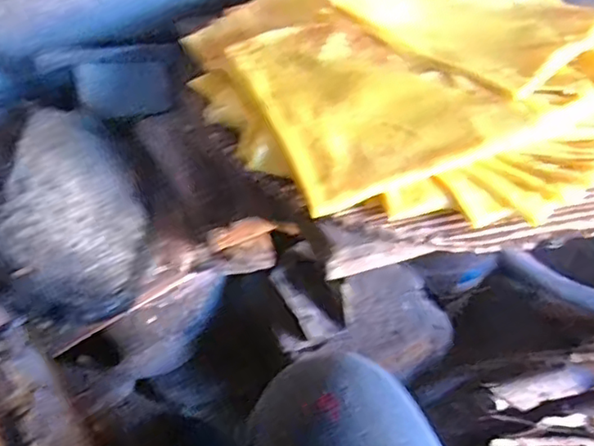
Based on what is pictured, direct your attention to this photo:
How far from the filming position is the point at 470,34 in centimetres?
78.7

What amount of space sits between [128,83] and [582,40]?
0.550 m

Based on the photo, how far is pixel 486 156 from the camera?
0.605 meters

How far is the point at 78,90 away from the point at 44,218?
0.228m

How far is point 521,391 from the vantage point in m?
0.643

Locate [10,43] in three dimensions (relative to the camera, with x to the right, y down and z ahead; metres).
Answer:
(-0.372, -0.224, 0.818)

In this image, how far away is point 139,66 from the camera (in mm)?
820

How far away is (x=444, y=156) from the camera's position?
0.591 metres

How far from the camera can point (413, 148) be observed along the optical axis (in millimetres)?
599

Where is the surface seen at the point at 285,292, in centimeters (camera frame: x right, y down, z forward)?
(-1.5, 9.2, 76.3)

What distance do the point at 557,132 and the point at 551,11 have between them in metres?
0.242

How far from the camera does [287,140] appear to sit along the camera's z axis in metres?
0.603

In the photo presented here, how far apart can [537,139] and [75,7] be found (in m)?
0.601

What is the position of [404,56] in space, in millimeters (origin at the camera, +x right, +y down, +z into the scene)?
(112, -169, 685)

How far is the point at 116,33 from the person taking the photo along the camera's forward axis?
889mm

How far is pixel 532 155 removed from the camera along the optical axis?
616 millimetres
